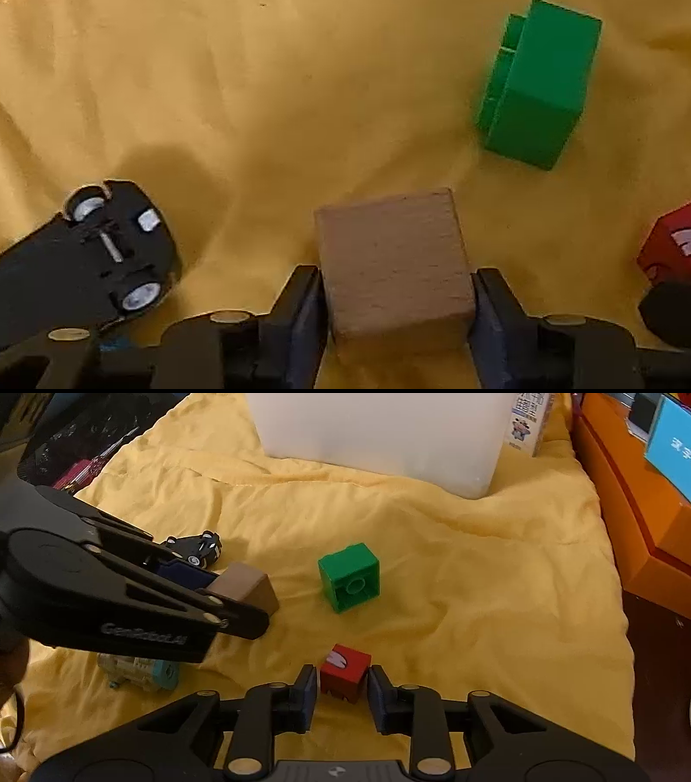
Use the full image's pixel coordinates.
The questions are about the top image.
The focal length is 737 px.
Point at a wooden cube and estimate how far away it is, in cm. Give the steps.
Position in the image: (390, 268)
Endpoints: (323, 281), (466, 258)
Apparent size = sqrt((466 - 323)^2 + (281 - 258)^2) = 145 px
Actual size ≈ 2.7 cm
Depth = focal length * actual size / apparent size = 737 * 2.7 / 145 = 13.7 cm
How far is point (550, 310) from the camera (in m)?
0.165
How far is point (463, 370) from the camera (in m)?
0.154
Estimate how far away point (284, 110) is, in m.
0.182
